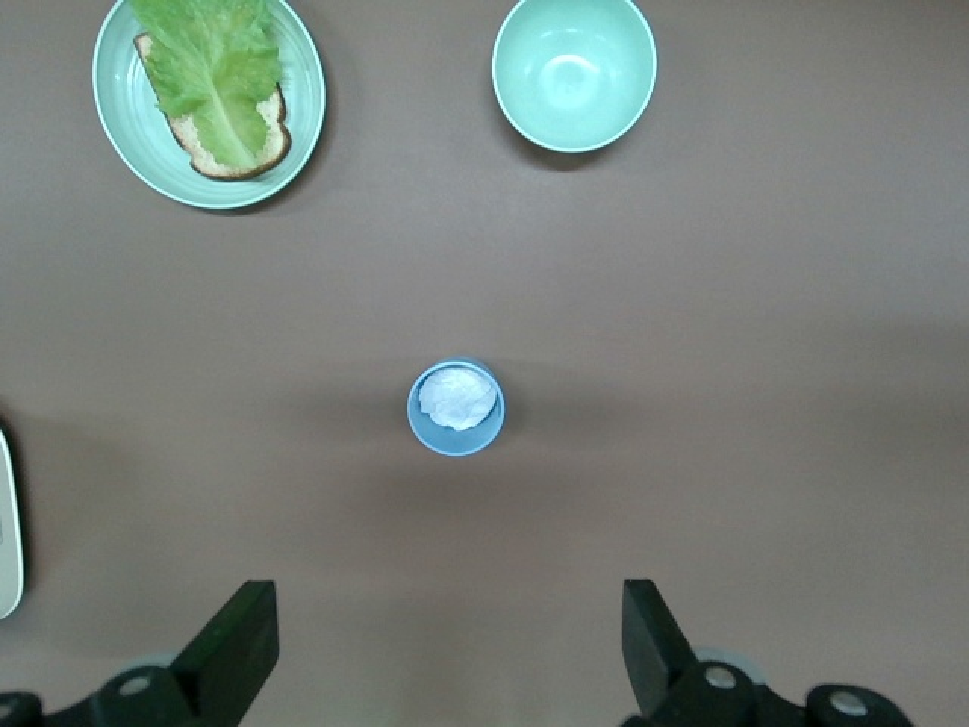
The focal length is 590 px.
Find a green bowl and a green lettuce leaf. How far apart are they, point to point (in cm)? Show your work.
Green bowl: at (573, 61), depth ~ 51.5 cm
Green lettuce leaf: at (214, 67), depth ~ 48.8 cm
Offset in the image plane ~ 30.5 cm
Depth offset = 51.5 - 48.8 = 2.7 cm
Straight-line distance = sqrt(offset in the image plane**2 + depth offset**2) = sqrt(30.5**2 + 2.7**2) = 30.6 cm
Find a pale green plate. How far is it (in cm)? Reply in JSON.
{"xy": [137, 127], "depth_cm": 51.8}
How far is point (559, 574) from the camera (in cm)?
61.3
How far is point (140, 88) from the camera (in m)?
0.52
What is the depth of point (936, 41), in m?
0.52
